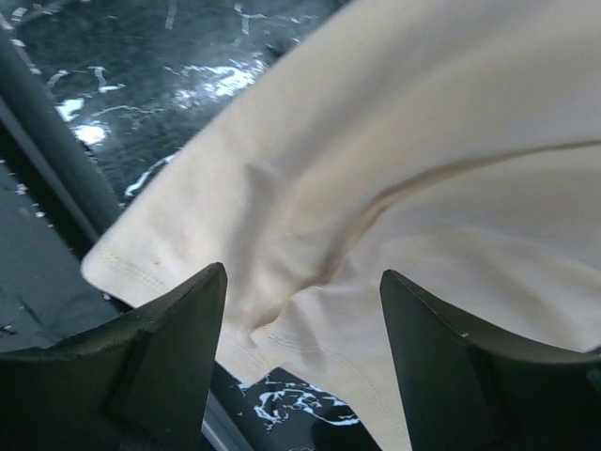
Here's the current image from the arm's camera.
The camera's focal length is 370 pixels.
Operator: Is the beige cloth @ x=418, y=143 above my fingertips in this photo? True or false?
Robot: True.
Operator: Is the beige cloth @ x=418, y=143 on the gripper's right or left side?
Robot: The answer is right.
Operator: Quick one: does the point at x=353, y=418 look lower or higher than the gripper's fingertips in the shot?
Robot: The point at x=353, y=418 is lower in the shot.
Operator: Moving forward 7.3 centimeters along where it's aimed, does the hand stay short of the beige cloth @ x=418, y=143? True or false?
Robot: False.
